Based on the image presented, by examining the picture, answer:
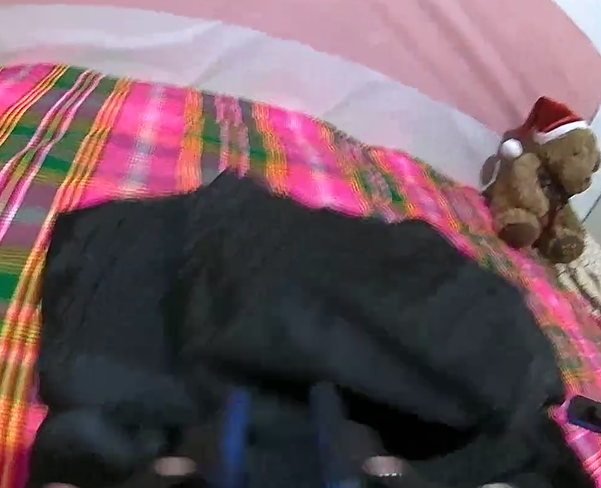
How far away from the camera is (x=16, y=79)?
475 millimetres

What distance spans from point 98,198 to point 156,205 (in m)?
0.142

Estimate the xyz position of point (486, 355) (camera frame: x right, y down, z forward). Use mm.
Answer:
(99, 55, 174)

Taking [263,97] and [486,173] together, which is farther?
[486,173]

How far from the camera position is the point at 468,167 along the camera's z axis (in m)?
0.978

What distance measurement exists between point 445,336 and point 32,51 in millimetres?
839

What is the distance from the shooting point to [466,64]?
783mm

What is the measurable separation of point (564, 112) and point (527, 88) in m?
0.134

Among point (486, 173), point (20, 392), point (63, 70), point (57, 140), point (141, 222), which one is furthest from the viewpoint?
point (486, 173)

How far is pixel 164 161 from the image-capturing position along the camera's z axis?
17.85 inches

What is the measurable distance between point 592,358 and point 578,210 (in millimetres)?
840

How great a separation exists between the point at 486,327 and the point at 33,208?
381 mm

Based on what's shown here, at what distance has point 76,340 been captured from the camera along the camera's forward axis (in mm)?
169

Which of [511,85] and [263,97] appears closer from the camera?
[263,97]

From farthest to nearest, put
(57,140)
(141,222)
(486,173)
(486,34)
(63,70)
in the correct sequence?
(486,173)
(486,34)
(63,70)
(57,140)
(141,222)

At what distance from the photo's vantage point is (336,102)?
79.9 cm

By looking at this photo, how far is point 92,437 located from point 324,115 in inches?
30.95

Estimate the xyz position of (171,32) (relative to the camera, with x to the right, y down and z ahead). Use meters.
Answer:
(-0.239, -0.424, 0.624)

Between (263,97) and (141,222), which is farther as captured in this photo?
(263,97)

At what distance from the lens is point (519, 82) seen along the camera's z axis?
82.6 cm

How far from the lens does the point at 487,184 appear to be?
1.025m

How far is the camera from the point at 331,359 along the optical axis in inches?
6.02

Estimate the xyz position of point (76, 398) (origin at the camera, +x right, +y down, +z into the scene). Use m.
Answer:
(-0.112, 0.074, 0.152)
